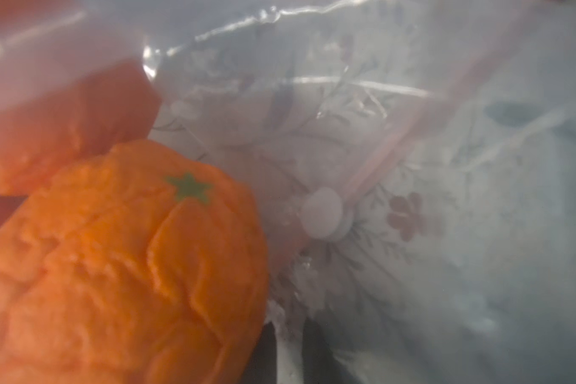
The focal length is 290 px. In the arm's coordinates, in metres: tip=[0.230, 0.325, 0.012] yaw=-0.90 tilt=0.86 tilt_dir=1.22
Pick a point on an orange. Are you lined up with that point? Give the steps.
Orange: pixel (105, 319)
Where the gripper would land, going straight down: (295, 340)
Gap right in the image ~ -0.014 m
Gap up in the image ~ 0.013 m
Image right, in the arm's axes = (cos(yaw), sin(yaw)) = (cos(-0.90), sin(-0.90)) = (0.622, -0.783)
Image up, in the arm's axes = (-sin(yaw), cos(yaw)) = (0.783, 0.622)
Move = gap right * image right + gap up * image up = -0.014 * (0.622, -0.783) + 0.013 * (0.783, 0.622) = (0.001, 0.019) m
New position = tip + move = (0.230, 0.325) + (0.001, 0.019) = (0.231, 0.344) m
Length of the move = sqrt(0.001**2 + 0.019**2) = 0.019 m
Lined up (within 0.02 m)? 0.019 < 0.02, so yes
